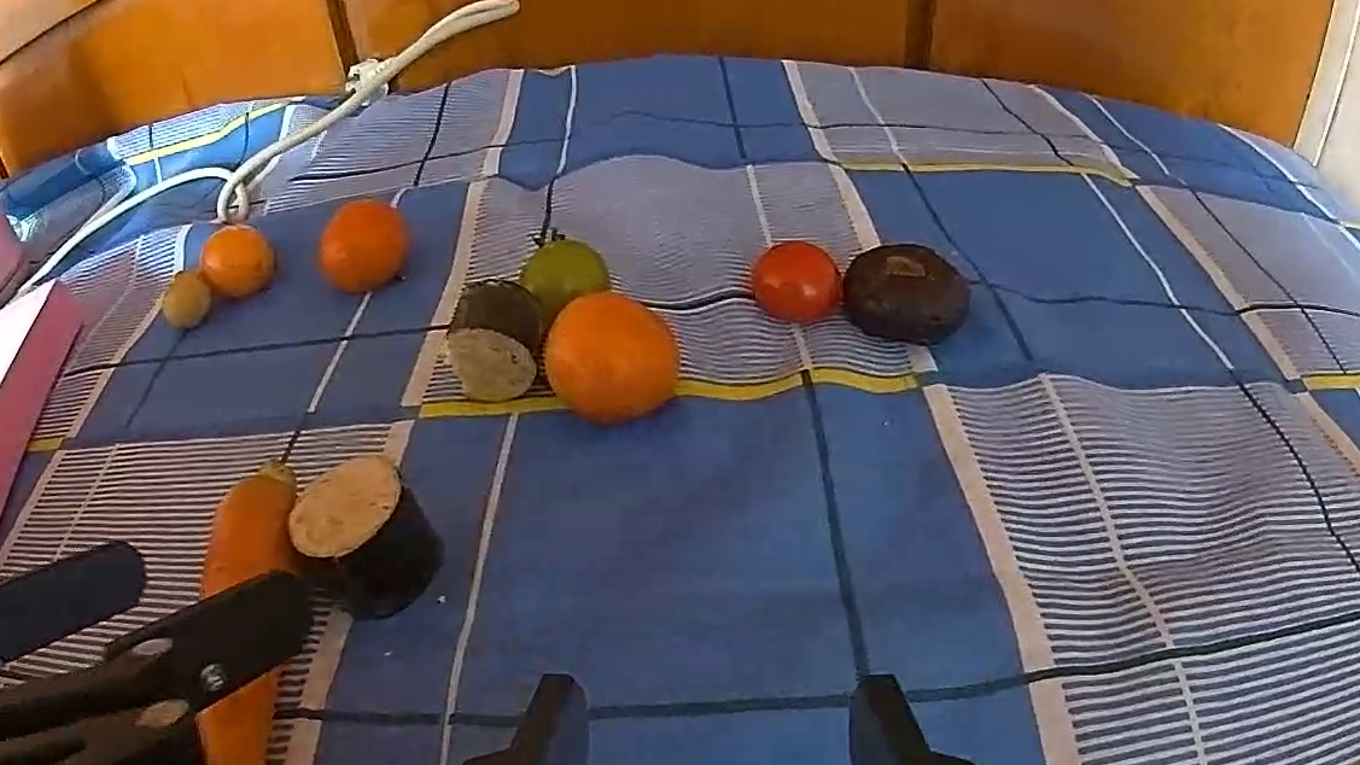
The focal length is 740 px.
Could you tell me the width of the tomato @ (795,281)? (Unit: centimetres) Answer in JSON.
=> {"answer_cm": 3.0}
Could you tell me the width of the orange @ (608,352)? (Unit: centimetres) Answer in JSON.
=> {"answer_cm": 3.7}
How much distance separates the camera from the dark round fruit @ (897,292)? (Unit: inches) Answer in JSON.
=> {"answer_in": 9.1}
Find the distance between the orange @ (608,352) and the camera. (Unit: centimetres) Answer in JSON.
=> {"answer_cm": 20.4}
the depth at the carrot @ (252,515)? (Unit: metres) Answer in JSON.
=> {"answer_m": 0.166}
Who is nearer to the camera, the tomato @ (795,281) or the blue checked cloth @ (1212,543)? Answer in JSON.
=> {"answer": "blue checked cloth"}
